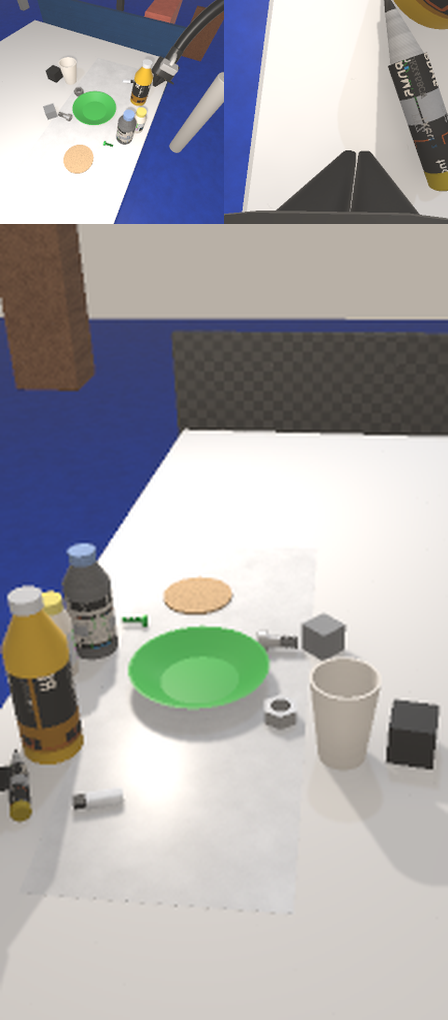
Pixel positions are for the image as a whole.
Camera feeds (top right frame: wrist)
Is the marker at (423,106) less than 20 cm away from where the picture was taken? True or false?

true

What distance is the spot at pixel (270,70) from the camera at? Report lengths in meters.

Estimated at 0.110 m.

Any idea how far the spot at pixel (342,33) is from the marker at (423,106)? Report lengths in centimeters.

I'd say 5.0 cm.

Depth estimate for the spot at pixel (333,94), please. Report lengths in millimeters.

Maybe 114 mm.

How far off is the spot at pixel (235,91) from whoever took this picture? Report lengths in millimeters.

Roughly 735 mm from the viewpoint.

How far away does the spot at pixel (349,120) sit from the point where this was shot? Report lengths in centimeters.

Depth: 11.5 cm.

